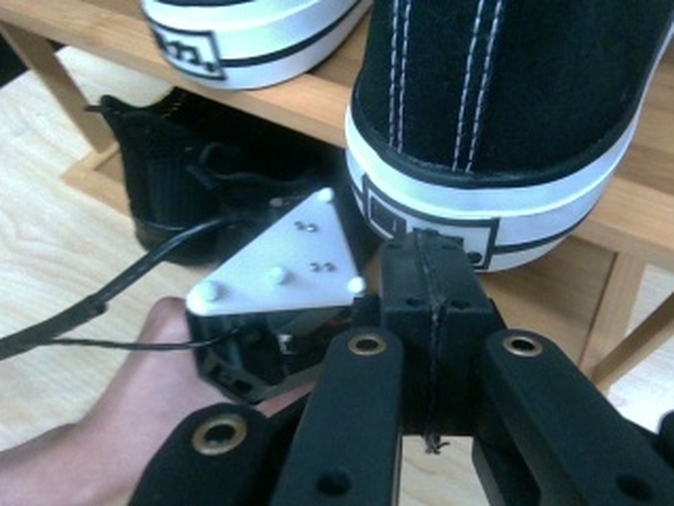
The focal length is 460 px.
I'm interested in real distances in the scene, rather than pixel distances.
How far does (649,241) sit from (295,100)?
12.2cm

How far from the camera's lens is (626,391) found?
10.77 inches

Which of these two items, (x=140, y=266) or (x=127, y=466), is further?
(x=127, y=466)

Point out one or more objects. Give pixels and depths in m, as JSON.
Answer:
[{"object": "black sneaker", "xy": [517, 117], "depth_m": 0.103}]

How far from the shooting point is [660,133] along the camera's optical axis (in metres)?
0.14

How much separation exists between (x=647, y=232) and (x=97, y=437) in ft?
0.83

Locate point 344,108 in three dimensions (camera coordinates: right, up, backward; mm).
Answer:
(3, 50, -159)

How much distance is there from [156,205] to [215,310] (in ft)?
0.60

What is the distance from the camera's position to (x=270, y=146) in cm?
26.0

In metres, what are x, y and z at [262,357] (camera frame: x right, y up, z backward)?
(-0.033, -0.047, -0.210)

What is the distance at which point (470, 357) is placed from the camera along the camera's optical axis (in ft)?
0.26

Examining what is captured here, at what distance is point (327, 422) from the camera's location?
57 mm

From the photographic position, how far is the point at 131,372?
241 mm

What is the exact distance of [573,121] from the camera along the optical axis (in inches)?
4.03

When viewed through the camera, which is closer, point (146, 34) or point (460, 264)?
point (460, 264)

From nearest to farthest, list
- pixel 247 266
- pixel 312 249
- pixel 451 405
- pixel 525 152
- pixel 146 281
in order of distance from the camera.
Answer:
pixel 451 405
pixel 525 152
pixel 247 266
pixel 312 249
pixel 146 281

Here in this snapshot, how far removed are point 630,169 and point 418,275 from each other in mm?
95

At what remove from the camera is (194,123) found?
29.1 centimetres
